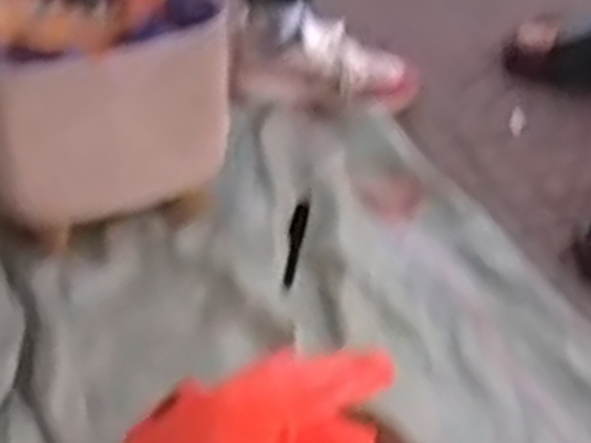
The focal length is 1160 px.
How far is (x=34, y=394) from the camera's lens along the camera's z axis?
3.344 feet

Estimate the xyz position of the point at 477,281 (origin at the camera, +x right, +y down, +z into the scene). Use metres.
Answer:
(0.177, 0.058, 1.154)

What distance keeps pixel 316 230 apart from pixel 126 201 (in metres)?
0.20

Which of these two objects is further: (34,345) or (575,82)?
(575,82)

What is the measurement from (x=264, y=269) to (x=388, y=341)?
5.84 inches

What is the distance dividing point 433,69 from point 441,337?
1.451ft

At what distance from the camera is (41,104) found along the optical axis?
1.03m

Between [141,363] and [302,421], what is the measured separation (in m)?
0.26

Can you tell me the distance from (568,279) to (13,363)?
54.0cm

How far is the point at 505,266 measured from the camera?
46.08 inches

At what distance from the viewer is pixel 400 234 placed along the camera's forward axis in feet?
3.90

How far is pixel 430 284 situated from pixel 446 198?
0.12 meters

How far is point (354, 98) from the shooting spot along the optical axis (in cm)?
133.0

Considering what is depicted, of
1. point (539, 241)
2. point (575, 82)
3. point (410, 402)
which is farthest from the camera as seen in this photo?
point (575, 82)

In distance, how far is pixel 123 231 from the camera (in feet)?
3.90

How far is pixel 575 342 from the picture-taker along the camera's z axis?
1.10 meters

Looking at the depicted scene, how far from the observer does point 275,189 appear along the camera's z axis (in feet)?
4.06

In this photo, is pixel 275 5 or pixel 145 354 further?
pixel 275 5

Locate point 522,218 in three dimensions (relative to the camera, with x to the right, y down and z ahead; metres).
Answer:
(0.235, -0.003, 1.233)

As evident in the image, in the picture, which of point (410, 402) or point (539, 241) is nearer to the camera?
point (410, 402)

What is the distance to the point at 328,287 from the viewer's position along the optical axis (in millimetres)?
1137

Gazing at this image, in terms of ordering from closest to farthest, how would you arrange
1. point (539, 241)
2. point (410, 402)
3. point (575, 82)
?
point (410, 402) < point (539, 241) < point (575, 82)

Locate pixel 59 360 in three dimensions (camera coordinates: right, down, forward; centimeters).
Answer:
(-21.8, 12.9, 105.9)
